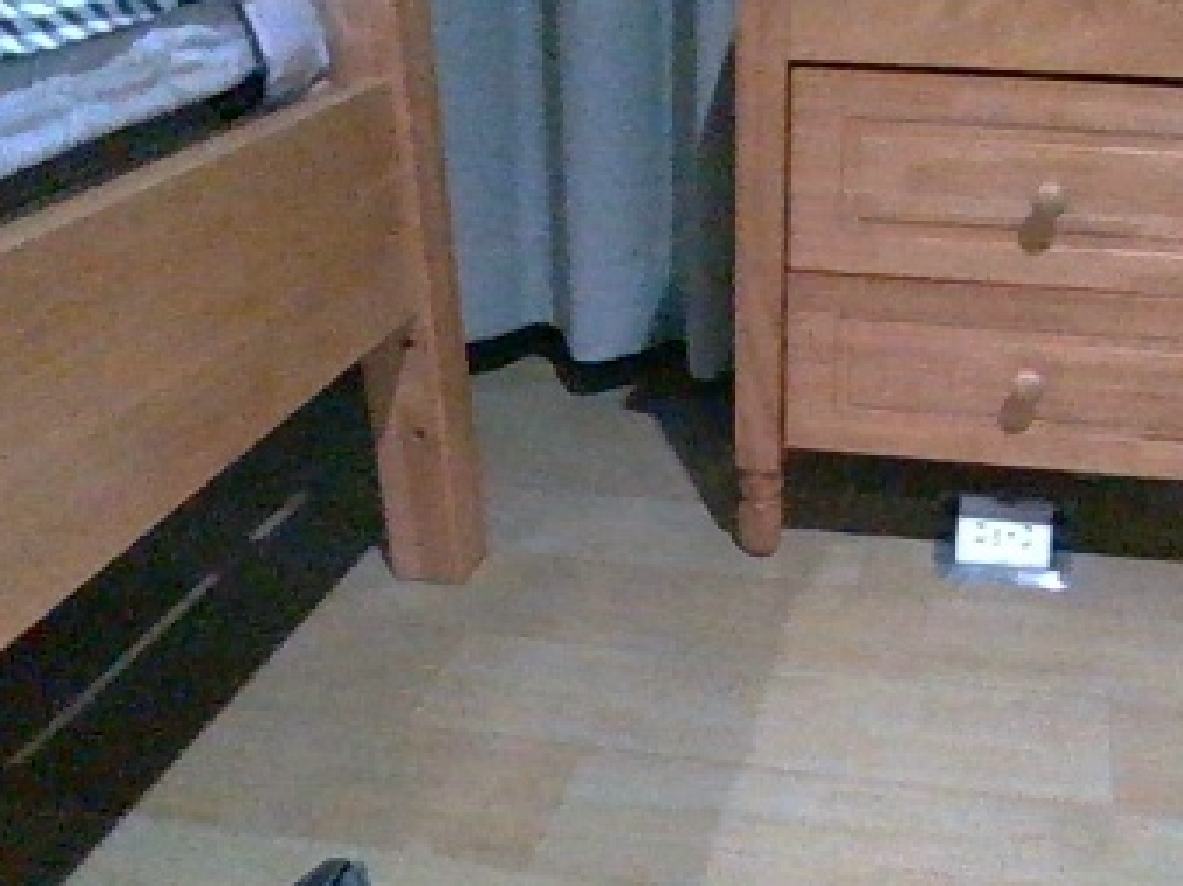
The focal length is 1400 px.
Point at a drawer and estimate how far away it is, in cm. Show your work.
Pixel: (929, 173)
Edges: (1055, 285), (1068, 82)
Apparent size = sqrt((1068 - 1055)**2 + (285 - 82)**2) = 203 px
Actual size ~ 13.8 cm
Distance = focal length * actual size / apparent size = 1400 * 13.8 / 203 = 95.2 cm
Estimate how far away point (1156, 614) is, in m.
1.126
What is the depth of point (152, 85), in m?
0.710
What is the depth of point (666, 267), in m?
1.356
